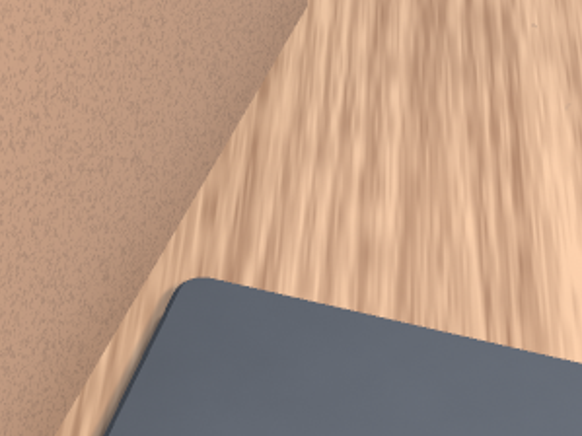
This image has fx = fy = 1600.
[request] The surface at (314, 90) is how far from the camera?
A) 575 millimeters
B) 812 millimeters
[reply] A) 575 millimeters
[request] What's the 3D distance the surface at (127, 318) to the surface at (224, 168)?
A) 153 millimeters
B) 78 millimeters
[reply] B) 78 millimeters
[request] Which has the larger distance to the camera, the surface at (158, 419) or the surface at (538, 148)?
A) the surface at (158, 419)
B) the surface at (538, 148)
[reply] B) the surface at (538, 148)
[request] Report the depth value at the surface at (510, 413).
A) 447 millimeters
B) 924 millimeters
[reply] A) 447 millimeters
